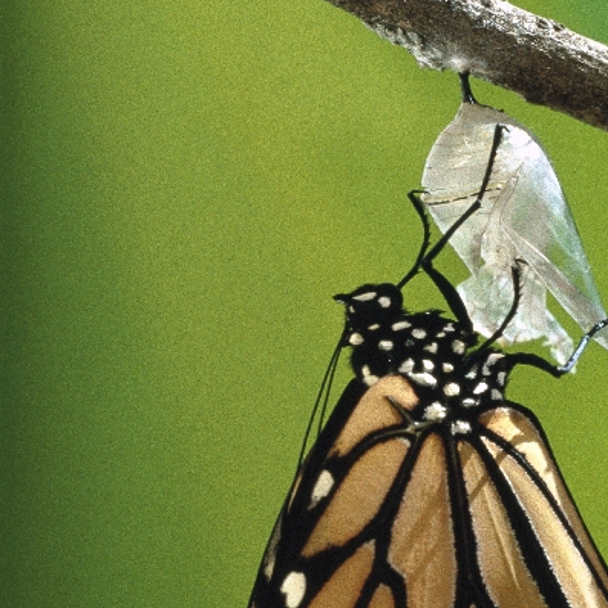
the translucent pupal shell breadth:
1 centimeter
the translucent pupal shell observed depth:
13 centimeters
